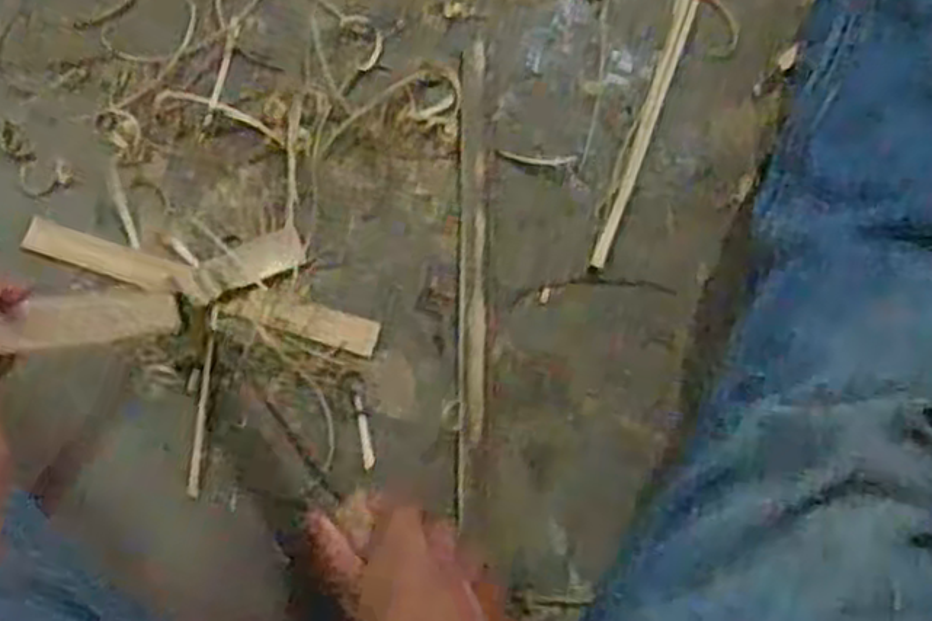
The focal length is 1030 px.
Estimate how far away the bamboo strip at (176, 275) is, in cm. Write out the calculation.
Endpoints: (25, 233), (378, 343)
Actual size ≈ 24.2 cm
Size in pixels = √((378 − 25)² + (343 − 233)²) = 370 px
Distance from the camera = focal length × actual size / size in pixels = 1030 × 24.2 / 370 = 67.4 cm
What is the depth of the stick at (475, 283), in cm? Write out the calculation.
Endpoints: (472, 41), (472, 500)
Actual size ≈ 30.5 cm
Size in pixels = 500 − 41 = 459 px
Distance from the camera = focal length × actual size / size in pixels = 1030 × 30.5 / 459 = 68.4 cm
